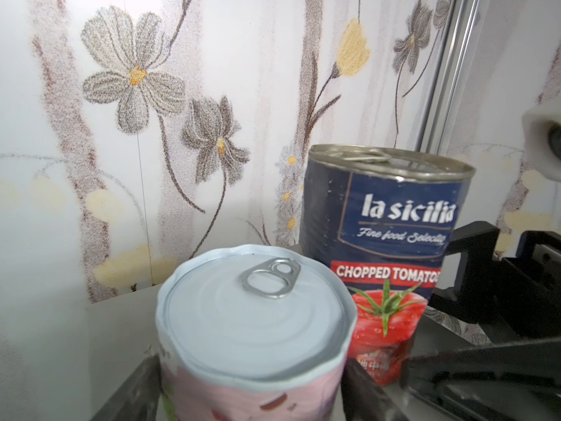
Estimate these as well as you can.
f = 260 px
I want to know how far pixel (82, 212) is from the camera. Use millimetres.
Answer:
235
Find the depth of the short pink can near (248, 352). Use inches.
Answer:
3.0
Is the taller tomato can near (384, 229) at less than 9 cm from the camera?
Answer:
nope
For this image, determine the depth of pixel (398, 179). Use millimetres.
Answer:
108
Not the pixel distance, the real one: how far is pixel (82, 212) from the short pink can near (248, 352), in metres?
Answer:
0.246
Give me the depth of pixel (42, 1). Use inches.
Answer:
7.2
